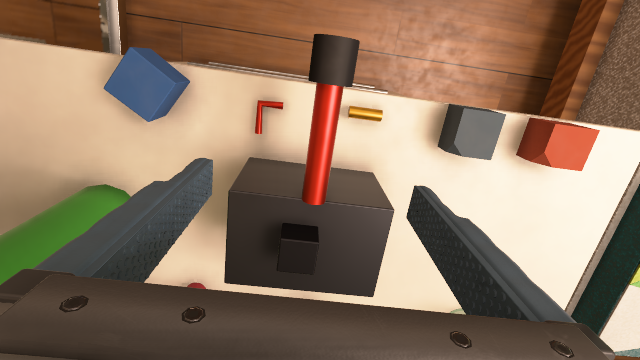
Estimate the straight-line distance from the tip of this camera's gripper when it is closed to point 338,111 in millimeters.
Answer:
121

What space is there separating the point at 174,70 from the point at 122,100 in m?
0.071

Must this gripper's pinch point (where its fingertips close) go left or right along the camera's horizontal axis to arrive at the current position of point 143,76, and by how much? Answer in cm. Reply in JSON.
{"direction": "left", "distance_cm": 19.6}

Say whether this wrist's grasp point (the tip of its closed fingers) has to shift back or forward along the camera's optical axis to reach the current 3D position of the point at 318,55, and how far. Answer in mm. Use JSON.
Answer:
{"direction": "forward", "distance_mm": 71}

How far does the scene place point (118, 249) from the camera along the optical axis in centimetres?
10.2

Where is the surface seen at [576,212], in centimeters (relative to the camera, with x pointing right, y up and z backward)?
(40.0, -5.1, -49.9)

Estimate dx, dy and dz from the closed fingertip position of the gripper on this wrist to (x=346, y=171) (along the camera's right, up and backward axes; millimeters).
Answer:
(42, 18, -242)

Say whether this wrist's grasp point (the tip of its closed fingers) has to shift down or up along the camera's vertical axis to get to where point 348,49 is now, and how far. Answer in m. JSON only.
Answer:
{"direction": "up", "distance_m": 0.118}

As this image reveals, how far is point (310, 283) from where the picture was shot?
1.242 ft

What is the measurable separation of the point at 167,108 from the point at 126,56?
0.073 meters

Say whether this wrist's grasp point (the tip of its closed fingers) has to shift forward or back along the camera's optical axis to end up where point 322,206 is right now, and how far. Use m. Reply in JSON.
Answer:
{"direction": "forward", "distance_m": 0.136}

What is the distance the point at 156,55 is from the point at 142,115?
79 mm

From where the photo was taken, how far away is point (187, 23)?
1109 mm

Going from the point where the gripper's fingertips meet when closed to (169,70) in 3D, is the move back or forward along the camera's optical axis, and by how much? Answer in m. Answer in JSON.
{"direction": "forward", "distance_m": 0.177}

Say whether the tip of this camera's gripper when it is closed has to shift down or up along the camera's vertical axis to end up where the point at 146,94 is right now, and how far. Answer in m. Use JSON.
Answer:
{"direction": "up", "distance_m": 0.105}

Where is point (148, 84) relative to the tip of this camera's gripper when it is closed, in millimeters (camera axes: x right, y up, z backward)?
(-192, 116, -158)

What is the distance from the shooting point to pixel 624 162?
47.2 centimetres

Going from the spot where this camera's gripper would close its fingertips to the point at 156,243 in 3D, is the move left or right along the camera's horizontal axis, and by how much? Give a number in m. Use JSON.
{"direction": "left", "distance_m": 0.062}

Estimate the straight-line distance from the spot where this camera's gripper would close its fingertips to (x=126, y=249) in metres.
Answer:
0.120

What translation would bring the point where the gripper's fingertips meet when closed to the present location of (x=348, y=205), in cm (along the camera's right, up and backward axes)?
(3.5, -2.1, -13.6)
